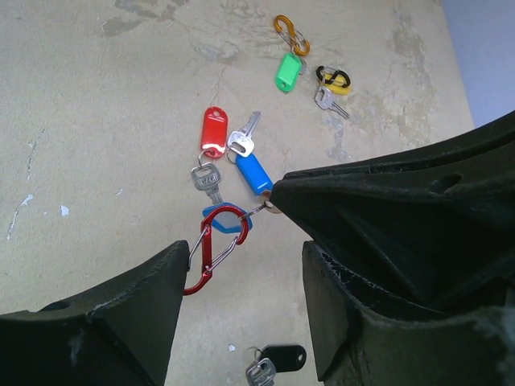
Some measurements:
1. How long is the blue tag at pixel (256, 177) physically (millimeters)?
36 millimeters.
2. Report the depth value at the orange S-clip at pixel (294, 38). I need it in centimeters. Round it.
The orange S-clip at pixel (294, 38) sits about 34 centimeters away.
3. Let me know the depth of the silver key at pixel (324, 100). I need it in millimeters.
355 millimeters, roughly.
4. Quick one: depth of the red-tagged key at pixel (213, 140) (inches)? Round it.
That's 11 inches.
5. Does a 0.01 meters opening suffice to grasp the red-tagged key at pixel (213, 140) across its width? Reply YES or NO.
NO
